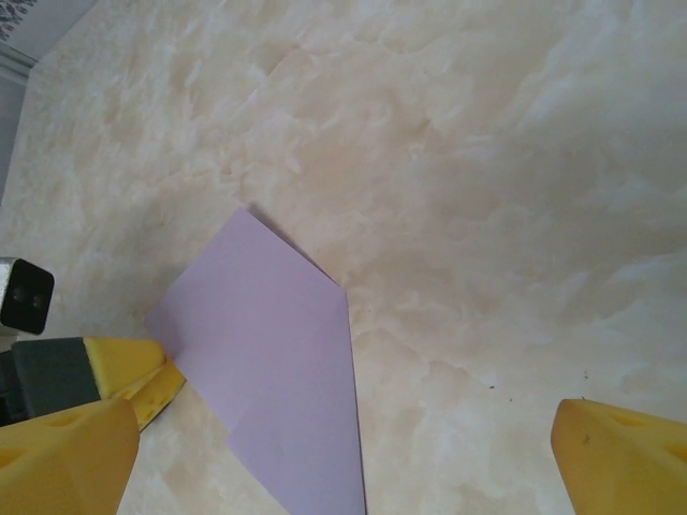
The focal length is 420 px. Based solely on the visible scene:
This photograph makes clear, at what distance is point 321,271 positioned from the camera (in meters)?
0.23

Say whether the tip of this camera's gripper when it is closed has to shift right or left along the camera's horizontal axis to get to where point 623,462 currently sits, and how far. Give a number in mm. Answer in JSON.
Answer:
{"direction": "right", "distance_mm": 48}

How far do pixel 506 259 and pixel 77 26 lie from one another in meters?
0.70

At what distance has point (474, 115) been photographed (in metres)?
0.20

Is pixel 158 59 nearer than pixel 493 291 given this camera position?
No

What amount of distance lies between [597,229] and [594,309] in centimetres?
3.0

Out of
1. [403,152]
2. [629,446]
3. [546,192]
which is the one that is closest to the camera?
[629,446]

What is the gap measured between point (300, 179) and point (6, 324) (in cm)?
19.2

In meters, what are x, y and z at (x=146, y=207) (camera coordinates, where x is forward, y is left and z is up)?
(0.369, 0.173, 0.048)

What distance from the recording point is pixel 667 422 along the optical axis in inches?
3.07

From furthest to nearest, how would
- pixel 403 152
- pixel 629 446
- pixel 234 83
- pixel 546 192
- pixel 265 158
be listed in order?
1. pixel 234 83
2. pixel 265 158
3. pixel 403 152
4. pixel 546 192
5. pixel 629 446

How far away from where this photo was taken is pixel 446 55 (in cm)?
21.2

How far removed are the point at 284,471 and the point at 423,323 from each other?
10.7 centimetres

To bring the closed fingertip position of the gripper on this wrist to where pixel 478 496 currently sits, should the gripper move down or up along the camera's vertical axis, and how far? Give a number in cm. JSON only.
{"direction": "down", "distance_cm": 5.6}

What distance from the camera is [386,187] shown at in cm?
21.9

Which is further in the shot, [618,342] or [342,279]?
[342,279]

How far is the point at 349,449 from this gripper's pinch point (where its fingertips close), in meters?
0.12

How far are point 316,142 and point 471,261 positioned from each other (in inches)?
4.96

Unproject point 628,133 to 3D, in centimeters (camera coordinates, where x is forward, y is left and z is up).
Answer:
(15.7, -10.7, 4.8)

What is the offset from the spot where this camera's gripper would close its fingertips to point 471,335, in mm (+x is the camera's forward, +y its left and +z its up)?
(84, -53, 4)

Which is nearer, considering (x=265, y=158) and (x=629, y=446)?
(x=629, y=446)

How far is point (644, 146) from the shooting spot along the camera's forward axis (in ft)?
0.50

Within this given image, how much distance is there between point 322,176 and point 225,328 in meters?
0.11

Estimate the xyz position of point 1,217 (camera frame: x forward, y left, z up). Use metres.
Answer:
(0.642, 0.526, 0.069)

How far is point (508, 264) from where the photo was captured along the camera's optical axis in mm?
174

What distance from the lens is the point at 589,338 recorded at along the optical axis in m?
0.15

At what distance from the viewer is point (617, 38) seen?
0.17 meters
